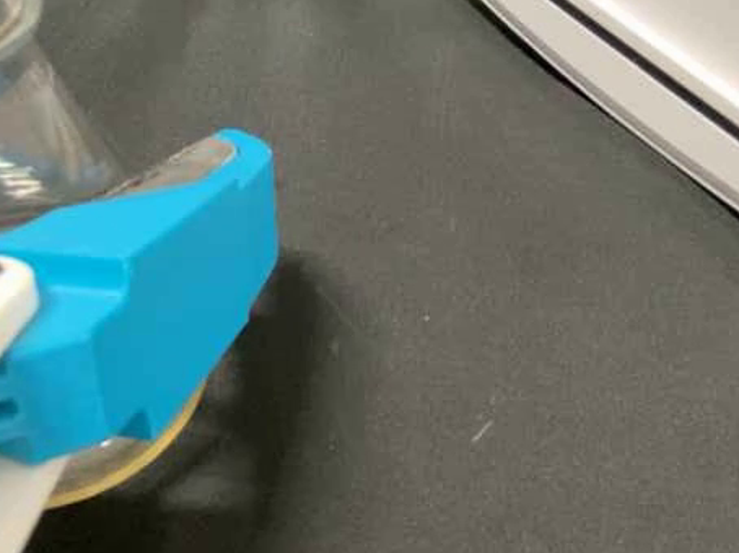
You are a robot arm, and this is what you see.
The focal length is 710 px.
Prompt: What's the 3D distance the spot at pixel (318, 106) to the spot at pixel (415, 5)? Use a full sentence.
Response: The real-world distance between the spot at pixel (318, 106) and the spot at pixel (415, 5) is approximately 9.2 cm.

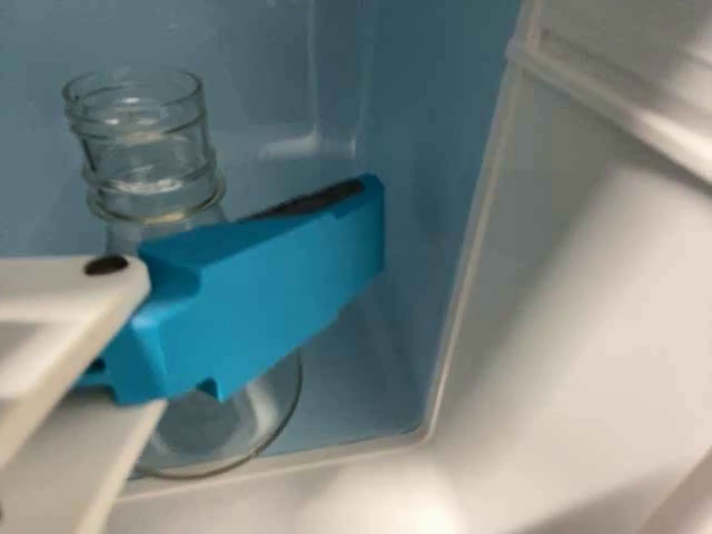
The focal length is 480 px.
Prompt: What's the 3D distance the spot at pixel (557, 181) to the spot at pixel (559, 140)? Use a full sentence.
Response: The real-world distance between the spot at pixel (557, 181) and the spot at pixel (559, 140) is approximately 0.9 cm.

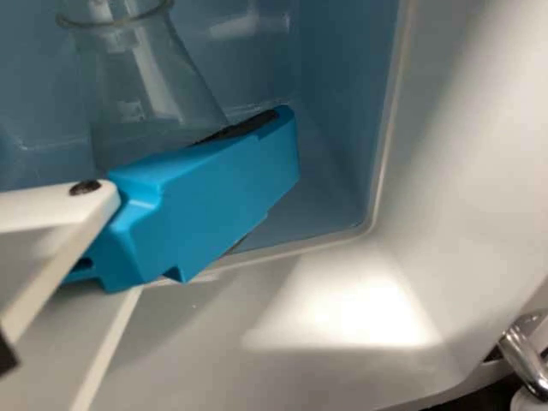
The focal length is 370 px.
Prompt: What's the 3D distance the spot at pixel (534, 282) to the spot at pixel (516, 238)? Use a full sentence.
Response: The real-world distance between the spot at pixel (534, 282) and the spot at pixel (516, 238) is approximately 1.1 cm.

